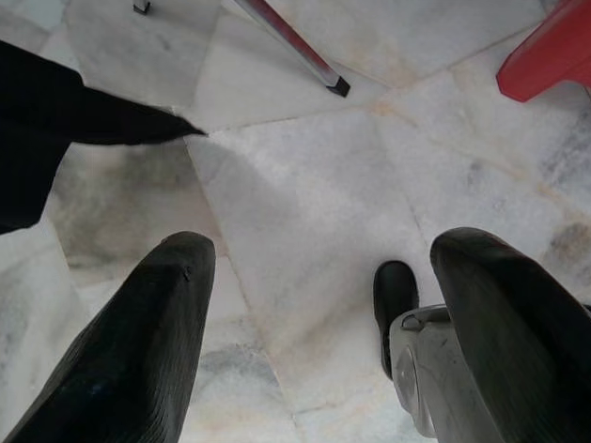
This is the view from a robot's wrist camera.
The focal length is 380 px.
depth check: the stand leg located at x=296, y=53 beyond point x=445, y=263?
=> Yes.
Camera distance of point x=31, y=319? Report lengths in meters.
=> Estimated at 0.736 m.
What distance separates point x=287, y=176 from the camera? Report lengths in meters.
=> Point x=287, y=176 sits about 0.655 m away.
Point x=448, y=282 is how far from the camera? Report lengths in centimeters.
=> About 9.4 cm.
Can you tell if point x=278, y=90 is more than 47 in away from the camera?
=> No.
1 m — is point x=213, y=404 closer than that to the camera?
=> Yes.
